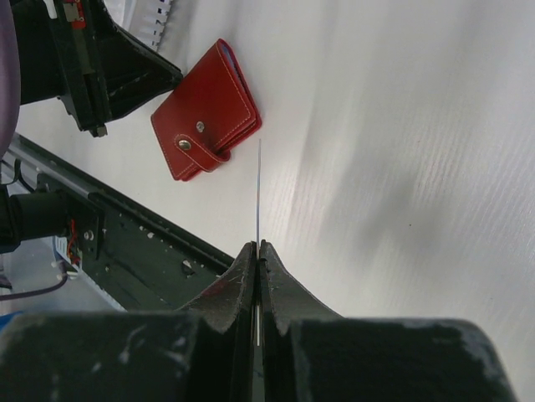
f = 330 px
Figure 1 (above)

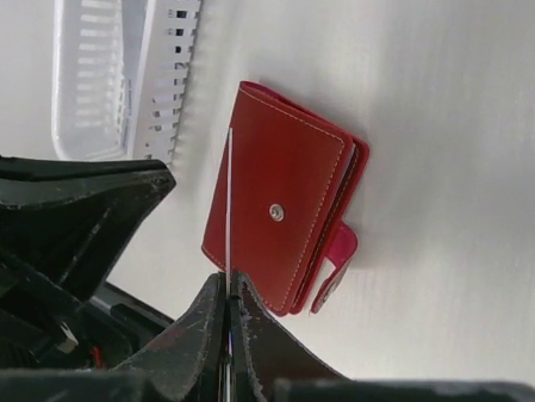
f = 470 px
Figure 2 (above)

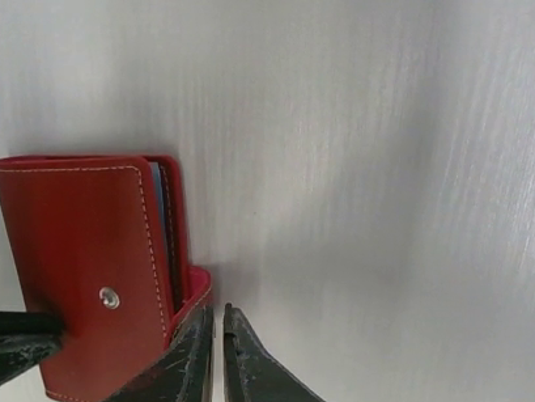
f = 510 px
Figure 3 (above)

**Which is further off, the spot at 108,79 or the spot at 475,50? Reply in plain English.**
The spot at 108,79, by depth.

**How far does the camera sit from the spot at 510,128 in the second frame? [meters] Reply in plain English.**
About 0.171 m from the camera.

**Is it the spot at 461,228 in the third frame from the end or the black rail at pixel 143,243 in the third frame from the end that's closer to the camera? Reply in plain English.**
The spot at 461,228 in the third frame from the end, it seems.

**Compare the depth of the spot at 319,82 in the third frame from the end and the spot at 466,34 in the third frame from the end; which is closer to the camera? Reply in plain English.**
The spot at 466,34 in the third frame from the end.

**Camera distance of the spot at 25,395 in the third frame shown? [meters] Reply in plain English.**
0.240 m.

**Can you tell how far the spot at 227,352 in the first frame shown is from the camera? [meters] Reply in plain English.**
0.045 m or so.

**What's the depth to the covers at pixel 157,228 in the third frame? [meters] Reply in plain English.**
Roughly 0.166 m.

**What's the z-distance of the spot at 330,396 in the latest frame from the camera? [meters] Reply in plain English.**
It's about 0.178 m away.

